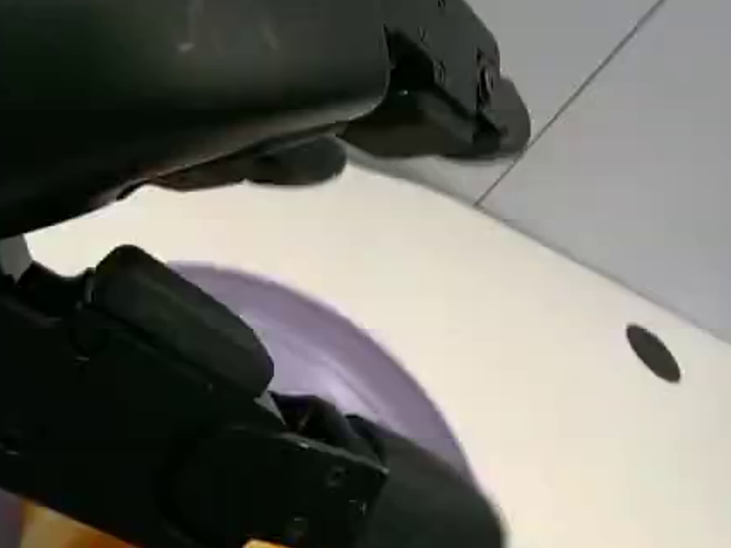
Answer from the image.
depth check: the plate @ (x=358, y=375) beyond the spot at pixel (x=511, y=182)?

No

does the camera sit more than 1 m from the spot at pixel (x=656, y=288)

No

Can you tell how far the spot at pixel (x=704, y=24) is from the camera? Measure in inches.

14.7 in

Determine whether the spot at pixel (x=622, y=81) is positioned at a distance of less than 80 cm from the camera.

Yes

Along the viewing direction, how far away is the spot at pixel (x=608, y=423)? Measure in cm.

39.1 cm

